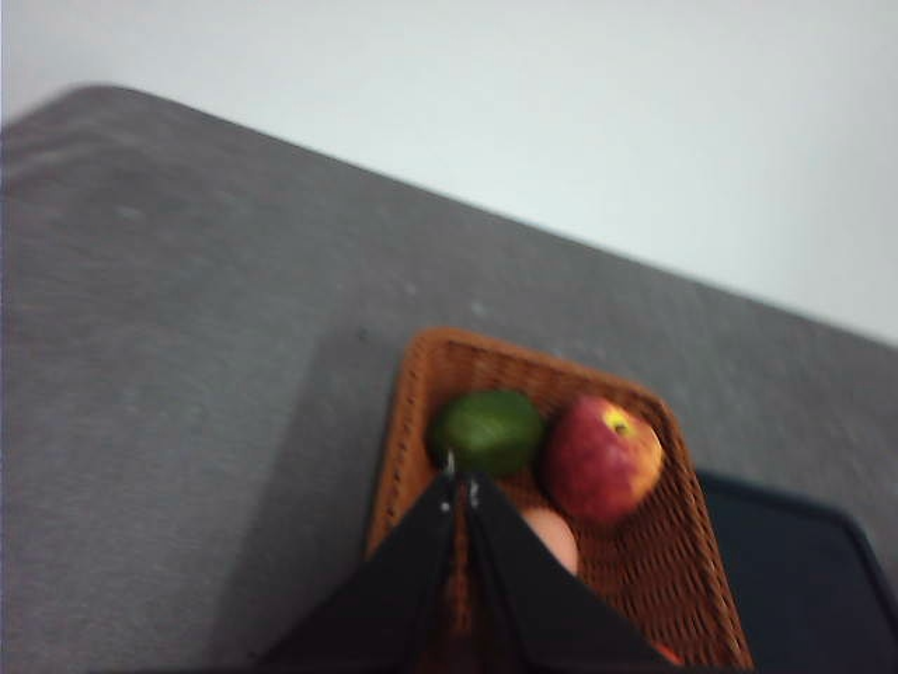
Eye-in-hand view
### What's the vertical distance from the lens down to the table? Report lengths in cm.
32.7 cm

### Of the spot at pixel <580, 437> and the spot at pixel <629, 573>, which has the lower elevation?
the spot at pixel <629, 573>

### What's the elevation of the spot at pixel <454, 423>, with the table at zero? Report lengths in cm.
5.8 cm

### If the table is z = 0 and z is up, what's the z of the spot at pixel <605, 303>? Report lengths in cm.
0.0 cm

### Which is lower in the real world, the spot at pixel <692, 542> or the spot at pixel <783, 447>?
the spot at pixel <783, 447>

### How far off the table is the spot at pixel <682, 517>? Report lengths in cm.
5.6 cm

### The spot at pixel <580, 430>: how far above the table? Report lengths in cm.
7.5 cm

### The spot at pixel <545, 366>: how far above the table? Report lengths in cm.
6.4 cm

